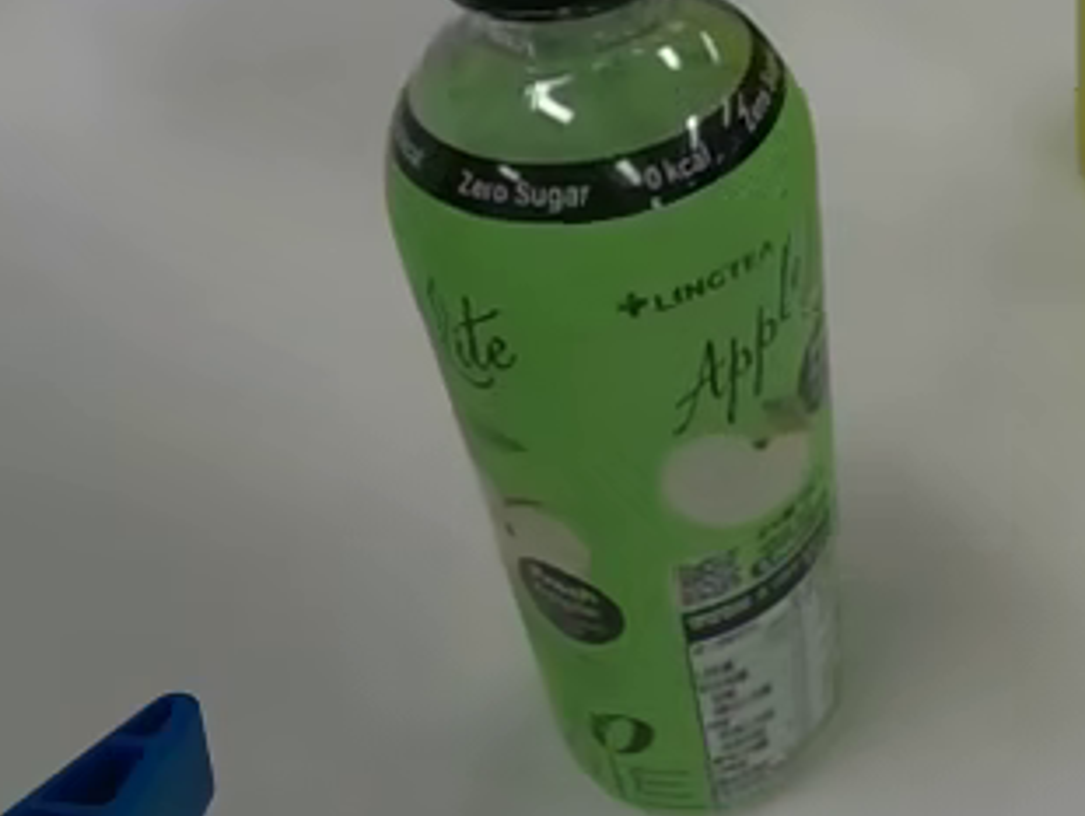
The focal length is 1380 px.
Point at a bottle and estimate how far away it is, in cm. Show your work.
Pixel: (624, 348)
Edges: (415, 290), (821, 269)
Apparent span = √((821 - 415)² + (290 - 269)²) = 407 px
True span ≈ 5.9 cm
Depth = focal length · true span / apparent span = 1380 · 5.9 / 407 = 20.0 cm
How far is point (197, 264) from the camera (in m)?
0.43
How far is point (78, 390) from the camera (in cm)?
39.3
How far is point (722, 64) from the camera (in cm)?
18.3
